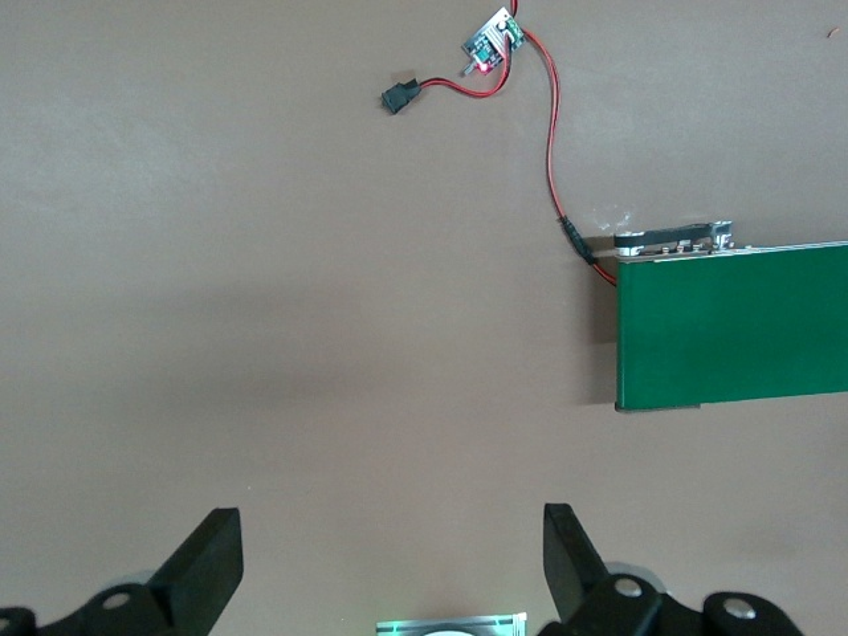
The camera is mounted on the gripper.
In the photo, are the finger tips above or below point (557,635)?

above

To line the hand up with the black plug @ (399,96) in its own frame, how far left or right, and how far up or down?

left: 18 mm; up: 251 mm

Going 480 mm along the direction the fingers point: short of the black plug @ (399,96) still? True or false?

false

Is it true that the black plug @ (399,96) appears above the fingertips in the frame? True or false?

true

